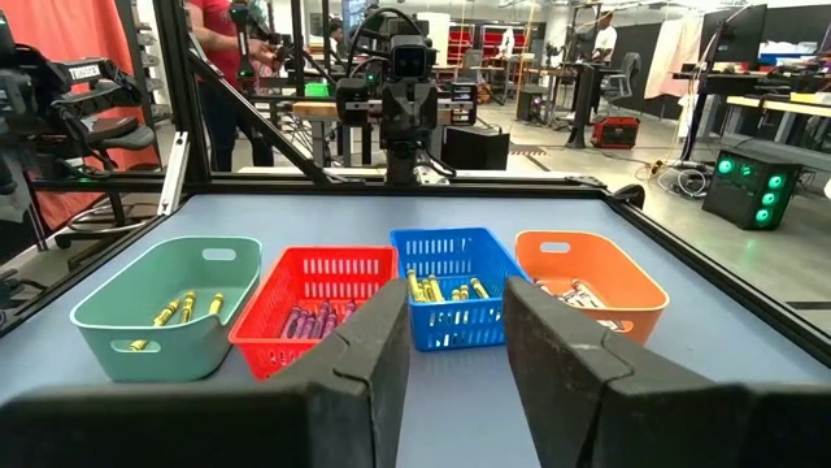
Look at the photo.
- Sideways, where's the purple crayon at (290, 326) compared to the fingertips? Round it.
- left by 0.12 meters
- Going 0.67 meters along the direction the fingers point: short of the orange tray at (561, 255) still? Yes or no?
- no
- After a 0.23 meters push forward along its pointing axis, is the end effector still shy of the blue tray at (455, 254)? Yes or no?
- yes
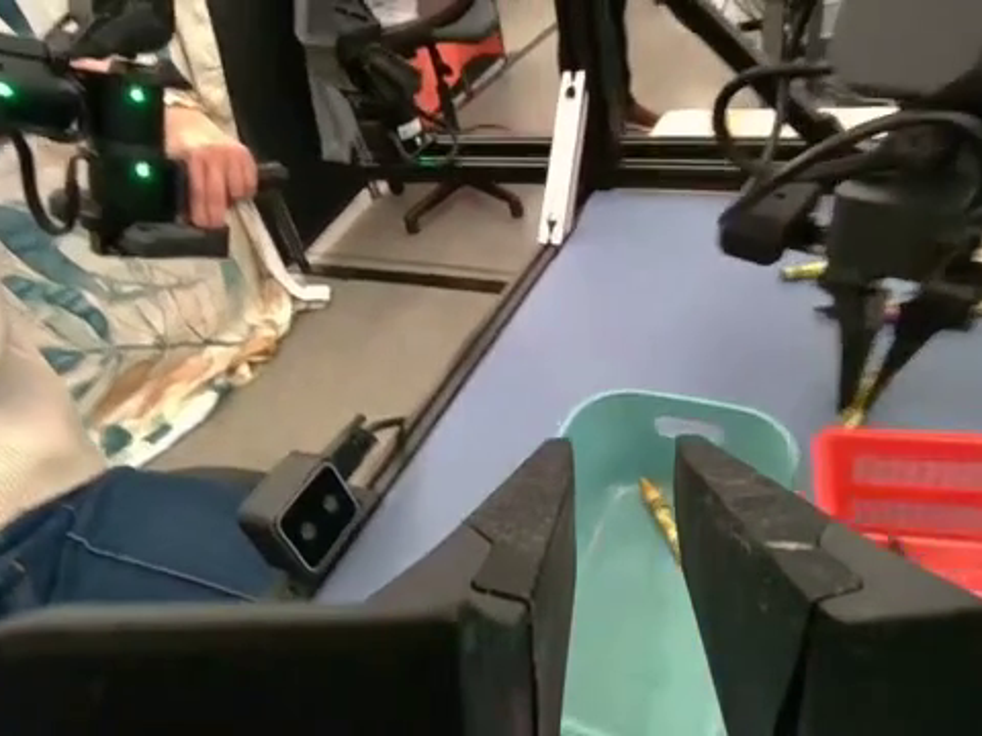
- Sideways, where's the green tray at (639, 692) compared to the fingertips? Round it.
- right by 0.02 meters
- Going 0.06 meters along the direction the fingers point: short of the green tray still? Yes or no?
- yes
